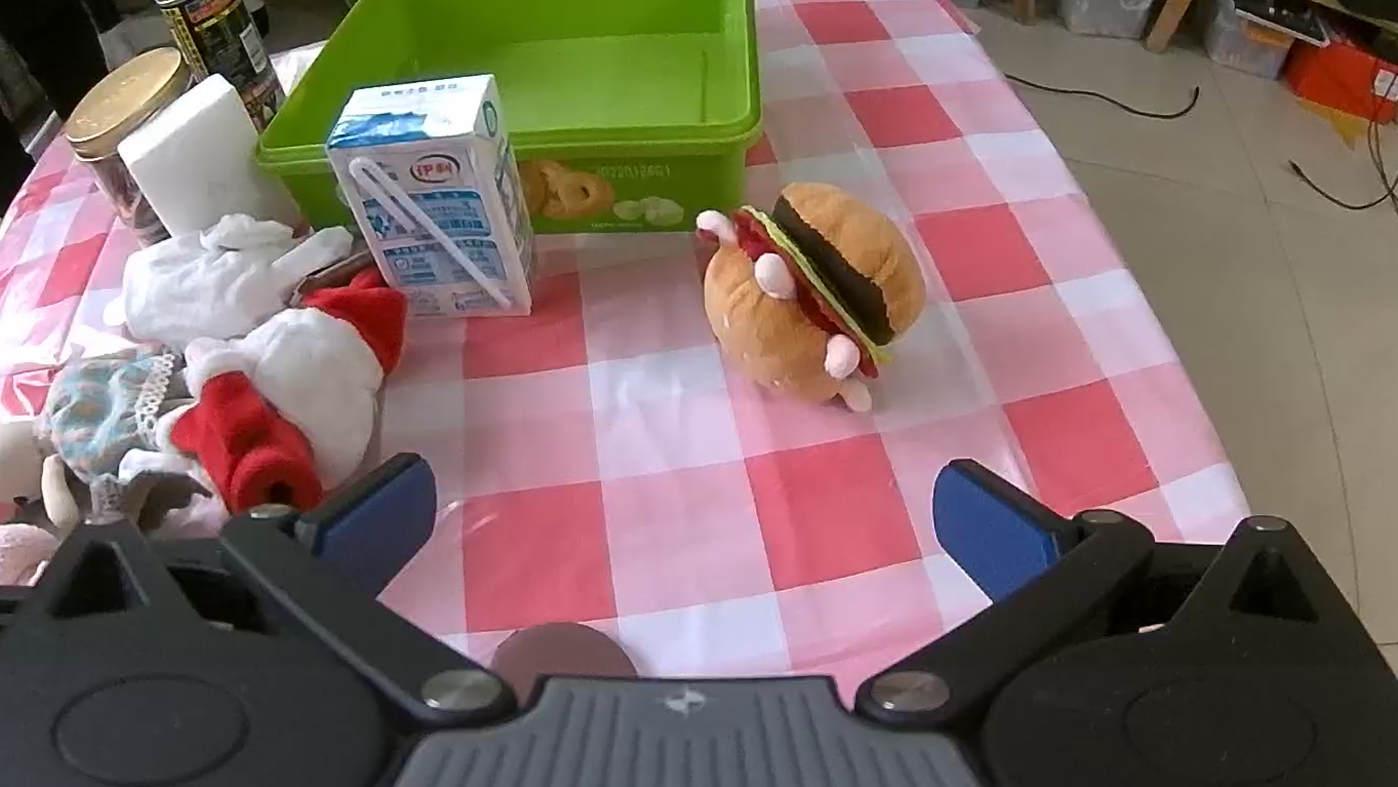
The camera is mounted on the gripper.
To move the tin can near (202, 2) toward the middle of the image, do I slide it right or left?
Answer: right
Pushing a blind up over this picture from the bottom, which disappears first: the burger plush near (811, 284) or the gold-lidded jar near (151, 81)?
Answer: the burger plush
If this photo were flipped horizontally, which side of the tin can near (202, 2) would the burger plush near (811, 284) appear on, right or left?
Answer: left
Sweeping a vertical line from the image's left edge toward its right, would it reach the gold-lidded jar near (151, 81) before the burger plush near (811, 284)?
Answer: yes
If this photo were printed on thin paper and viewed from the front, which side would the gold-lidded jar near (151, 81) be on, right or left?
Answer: left
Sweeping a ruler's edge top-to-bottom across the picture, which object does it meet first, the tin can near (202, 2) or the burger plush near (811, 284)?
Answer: the tin can
